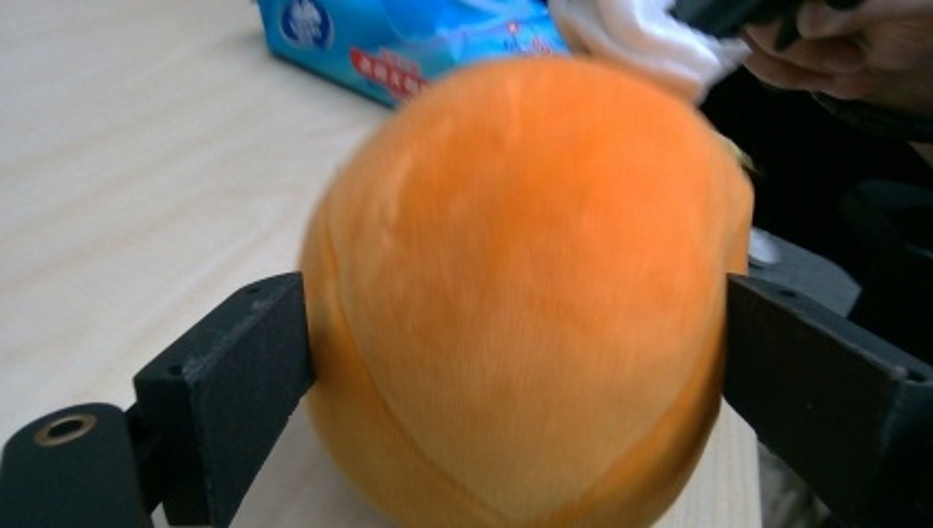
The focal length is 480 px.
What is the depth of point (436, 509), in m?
0.08
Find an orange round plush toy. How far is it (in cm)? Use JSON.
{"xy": [527, 245], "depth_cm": 7.7}
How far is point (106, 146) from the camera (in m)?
0.21
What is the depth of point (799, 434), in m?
0.07
